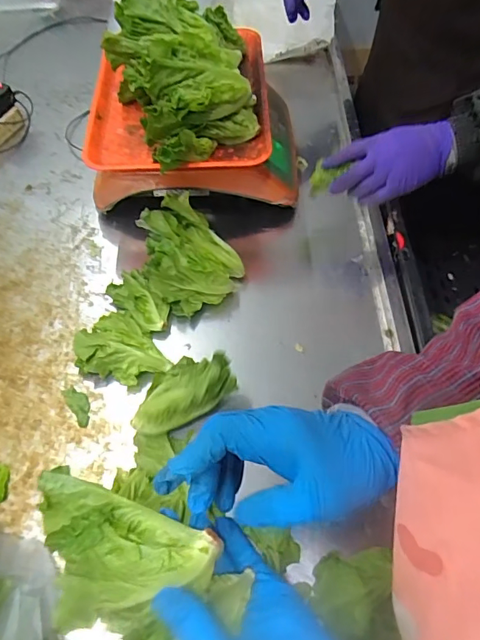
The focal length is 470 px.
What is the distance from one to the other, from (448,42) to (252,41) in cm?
26.4

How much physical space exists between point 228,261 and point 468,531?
16.57 inches

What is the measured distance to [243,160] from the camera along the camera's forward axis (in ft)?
1.848

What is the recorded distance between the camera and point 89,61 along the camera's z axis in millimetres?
905

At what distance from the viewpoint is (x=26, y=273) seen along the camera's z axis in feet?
2.057

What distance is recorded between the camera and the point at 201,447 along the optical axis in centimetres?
30.0

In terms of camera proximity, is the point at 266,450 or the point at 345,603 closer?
the point at 266,450

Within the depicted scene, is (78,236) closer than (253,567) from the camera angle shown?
No

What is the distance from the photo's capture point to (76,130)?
0.750 m

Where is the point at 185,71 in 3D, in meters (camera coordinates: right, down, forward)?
(-0.062, -0.282, 0.524)

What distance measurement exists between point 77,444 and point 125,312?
16.7cm

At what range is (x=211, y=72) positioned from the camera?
1.757ft

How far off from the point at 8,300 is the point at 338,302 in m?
0.436

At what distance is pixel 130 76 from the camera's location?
0.594 metres

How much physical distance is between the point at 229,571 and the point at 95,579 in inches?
3.82

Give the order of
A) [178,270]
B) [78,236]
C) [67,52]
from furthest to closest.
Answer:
1. [67,52]
2. [78,236]
3. [178,270]

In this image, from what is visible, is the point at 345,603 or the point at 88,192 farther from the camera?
the point at 88,192

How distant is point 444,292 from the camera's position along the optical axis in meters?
0.844

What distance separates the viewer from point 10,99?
0.744 m

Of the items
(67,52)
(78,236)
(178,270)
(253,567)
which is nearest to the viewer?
(253,567)

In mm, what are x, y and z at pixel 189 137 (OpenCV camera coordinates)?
(-59, -210, 534)

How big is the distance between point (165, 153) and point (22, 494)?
400mm

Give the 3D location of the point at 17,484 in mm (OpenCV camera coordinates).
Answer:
(-236, 174, 491)
